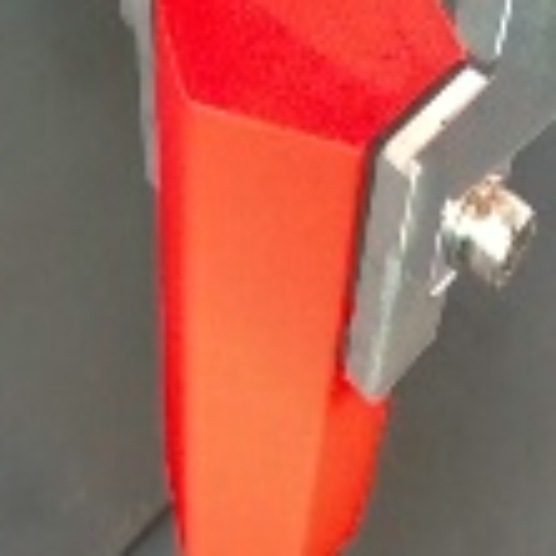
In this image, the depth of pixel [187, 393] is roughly 14.3 centimetres.
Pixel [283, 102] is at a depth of 11.7 centimetres.
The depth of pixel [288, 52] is 12.4 centimetres.
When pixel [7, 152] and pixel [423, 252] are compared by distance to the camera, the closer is pixel [423, 252].
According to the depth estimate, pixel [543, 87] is 10.3 centimetres from the camera.
